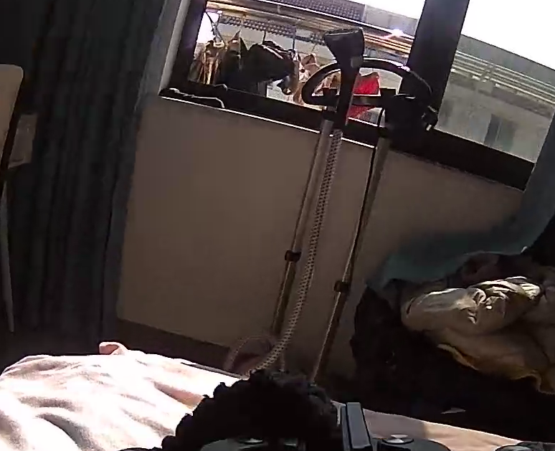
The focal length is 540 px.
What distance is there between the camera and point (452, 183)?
5.475 ft

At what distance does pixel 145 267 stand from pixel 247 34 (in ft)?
2.870

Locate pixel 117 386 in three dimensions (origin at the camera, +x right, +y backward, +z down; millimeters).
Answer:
(-163, -507, 157)

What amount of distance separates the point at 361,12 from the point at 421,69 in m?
0.285

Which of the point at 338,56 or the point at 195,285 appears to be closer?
the point at 338,56

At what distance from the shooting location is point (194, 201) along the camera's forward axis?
173.0 centimetres

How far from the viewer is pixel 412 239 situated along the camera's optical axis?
65.21 inches

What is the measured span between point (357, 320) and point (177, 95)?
3.000ft

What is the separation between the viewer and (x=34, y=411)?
0.451 meters

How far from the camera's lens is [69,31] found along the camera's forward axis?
1556 millimetres

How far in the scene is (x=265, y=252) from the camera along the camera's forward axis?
68.17 inches

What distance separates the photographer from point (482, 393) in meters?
1.148

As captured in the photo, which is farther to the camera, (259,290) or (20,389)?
(259,290)

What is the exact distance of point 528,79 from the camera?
1666 millimetres

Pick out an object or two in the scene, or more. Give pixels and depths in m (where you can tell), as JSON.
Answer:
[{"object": "steamer stand", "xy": [324, 180]}, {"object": "curtains", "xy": [73, 59], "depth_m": 1.562}, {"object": "bed", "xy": [59, 417], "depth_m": 0.445}]

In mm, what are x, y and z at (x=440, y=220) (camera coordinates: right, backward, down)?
(524, -1684, -22)

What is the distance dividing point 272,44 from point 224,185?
532mm

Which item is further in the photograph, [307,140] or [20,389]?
[307,140]
